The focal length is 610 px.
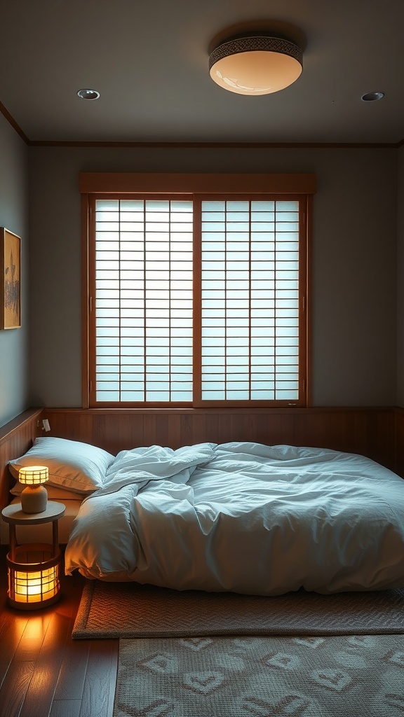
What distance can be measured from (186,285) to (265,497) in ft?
6.03

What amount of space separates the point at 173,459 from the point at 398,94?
2443 millimetres

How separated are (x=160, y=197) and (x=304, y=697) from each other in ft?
10.8

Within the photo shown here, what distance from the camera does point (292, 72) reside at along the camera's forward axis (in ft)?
9.30

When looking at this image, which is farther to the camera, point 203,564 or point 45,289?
point 45,289

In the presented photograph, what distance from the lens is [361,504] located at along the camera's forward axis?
296 cm

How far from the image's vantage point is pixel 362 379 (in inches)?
175

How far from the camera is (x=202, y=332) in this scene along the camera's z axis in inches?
173

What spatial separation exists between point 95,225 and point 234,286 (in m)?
1.09

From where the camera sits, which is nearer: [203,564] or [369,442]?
[203,564]

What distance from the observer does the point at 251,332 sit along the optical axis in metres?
4.41

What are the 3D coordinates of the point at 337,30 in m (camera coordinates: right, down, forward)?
(0.60, -1.46, 2.68)

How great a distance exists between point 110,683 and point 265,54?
264 centimetres

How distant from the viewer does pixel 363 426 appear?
4406mm

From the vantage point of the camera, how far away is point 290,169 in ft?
14.2

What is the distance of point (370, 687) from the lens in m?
2.10

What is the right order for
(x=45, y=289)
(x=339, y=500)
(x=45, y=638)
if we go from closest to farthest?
1. (x=45, y=638)
2. (x=339, y=500)
3. (x=45, y=289)

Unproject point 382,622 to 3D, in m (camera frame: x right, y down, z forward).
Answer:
(0.76, 1.12, 2.56)

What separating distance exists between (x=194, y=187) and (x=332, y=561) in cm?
268

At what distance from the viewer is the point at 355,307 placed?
4414 mm

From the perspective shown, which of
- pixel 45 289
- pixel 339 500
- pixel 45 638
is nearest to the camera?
pixel 45 638

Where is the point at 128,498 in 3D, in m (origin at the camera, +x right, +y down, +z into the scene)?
(-0.36, 0.69, 2.99)

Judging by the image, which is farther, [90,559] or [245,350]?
[245,350]
